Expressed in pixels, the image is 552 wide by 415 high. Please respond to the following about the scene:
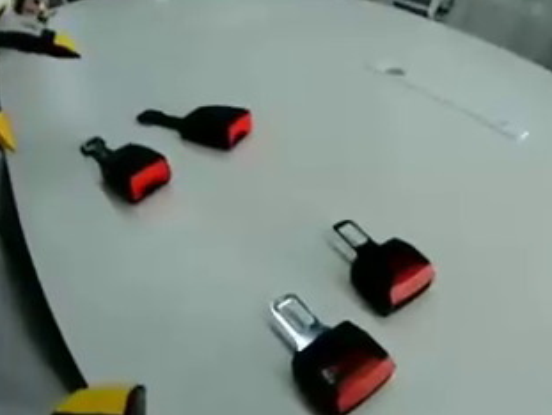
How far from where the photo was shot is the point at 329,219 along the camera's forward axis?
0.33 meters

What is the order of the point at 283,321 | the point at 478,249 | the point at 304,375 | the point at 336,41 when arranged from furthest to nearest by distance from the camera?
the point at 336,41, the point at 478,249, the point at 283,321, the point at 304,375

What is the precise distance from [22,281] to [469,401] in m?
0.37

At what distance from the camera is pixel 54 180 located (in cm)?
36.9

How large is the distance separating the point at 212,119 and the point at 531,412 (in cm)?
40.0

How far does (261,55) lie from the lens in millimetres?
637

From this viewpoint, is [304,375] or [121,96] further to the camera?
[121,96]

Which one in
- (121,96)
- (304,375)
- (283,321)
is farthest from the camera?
(121,96)

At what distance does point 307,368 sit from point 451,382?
0.10 meters

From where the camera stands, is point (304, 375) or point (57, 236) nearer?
point (304, 375)

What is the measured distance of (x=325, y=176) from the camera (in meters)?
0.37

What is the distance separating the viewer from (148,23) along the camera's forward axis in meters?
0.86

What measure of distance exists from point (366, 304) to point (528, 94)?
64.8cm

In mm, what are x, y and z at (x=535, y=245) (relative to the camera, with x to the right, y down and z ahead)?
(251, 35, 303)

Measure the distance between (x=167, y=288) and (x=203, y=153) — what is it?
0.18 metres

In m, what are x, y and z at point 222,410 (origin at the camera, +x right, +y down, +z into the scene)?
(-0.036, 0.121, 0.202)

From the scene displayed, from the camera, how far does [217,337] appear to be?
0.24 metres

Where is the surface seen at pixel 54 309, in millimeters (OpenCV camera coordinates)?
(-177, 75, 250)

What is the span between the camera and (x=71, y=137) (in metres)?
0.43

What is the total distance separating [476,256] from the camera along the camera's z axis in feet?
0.96

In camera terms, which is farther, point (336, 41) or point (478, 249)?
point (336, 41)

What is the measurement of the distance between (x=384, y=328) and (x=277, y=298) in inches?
3.10

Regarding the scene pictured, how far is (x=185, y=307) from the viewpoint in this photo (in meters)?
0.26
